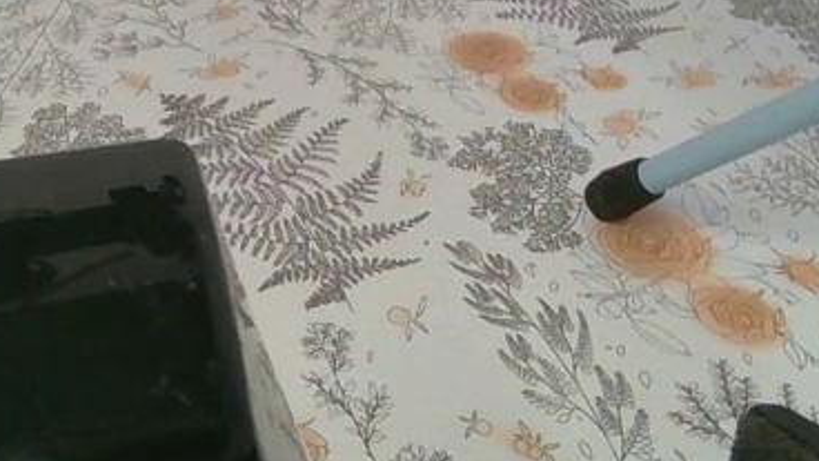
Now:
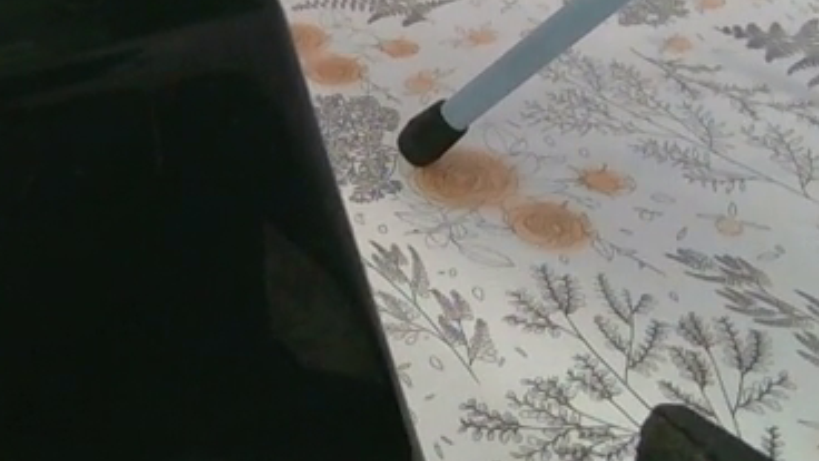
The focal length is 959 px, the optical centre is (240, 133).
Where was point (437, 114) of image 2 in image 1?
[633, 173]
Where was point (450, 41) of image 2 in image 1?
[662, 78]
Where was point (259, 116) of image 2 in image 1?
moved
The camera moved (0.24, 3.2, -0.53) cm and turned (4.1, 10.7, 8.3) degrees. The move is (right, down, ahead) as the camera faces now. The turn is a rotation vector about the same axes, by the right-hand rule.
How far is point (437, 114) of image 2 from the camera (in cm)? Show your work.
Same point in image 1: (633, 173)
Lens distortion: small
Corrected for the turn = (633, 173) rotated by (-4.1, -10.7, -8.3) degrees = (444, 196)
Disparity in y = 196 − 114 = 82 px
Pixels from centre = 196 − 133 = 63 px
Depth = (focal length × move down − pixels from centre × move ahead) / disparity = (959 × 3.2 − 63 × (-0.53)) / 82 = (3068.8 − (-33.39)) / 82 = 3102.19 / 82 = 37.8 cm
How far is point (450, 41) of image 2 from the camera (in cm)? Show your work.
Same point in image 1: (662, 78)
Lens distortion: small
Corrected for the turn = (662, 78) rotated by (-4.1, -10.7, -8.3) degrees = (455, 104)
Disparity in y = 104 − 41 = 63 px
Pixels from centre = 104 − 133 = -29 px
Depth = (focal length × move down − pixels from centre × move ahead) / disparity = (959 × 3.2 − (-29) × (-0.53)) / 63 = (3068.8 − 15.37) / 63 = 3053.43 / 63 = 48.5 cm
